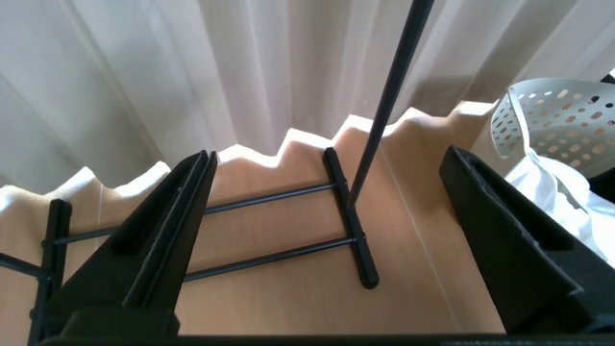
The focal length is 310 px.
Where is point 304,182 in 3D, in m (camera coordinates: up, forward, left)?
(-0.029, 0.918, 0.007)

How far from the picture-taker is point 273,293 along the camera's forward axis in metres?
0.759

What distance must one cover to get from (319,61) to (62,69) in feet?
1.631

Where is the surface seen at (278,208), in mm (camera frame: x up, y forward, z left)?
(-99, 872, 78)

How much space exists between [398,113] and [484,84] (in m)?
0.266

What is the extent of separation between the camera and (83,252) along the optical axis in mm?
797

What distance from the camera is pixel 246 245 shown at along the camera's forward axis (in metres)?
0.816

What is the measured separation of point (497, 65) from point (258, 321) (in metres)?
0.924

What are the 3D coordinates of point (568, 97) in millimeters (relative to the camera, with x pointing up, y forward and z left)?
(176, 752, -623)

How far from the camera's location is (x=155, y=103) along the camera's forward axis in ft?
1.985

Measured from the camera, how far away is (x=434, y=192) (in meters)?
0.916

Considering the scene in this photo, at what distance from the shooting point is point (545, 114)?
2.614ft

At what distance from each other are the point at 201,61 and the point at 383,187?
584 mm

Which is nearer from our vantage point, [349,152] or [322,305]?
[322,305]

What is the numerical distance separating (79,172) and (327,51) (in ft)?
2.424

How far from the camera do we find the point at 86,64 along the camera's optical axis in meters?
0.583

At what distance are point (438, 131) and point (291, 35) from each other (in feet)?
2.006

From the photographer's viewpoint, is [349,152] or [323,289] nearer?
[323,289]

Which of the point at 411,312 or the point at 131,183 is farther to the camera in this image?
the point at 131,183

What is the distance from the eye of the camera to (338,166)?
91.8 cm

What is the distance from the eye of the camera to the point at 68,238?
0.796 meters
